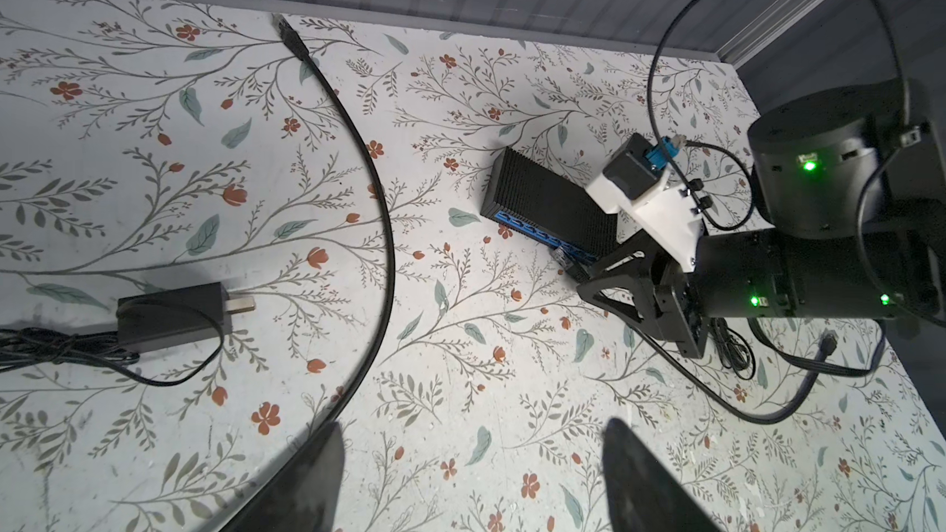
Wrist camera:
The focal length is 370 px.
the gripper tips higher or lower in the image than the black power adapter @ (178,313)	lower
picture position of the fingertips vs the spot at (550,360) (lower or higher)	lower
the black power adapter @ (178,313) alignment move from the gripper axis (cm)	left by 16.8, down by 5.0
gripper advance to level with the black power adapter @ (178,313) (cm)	11.2
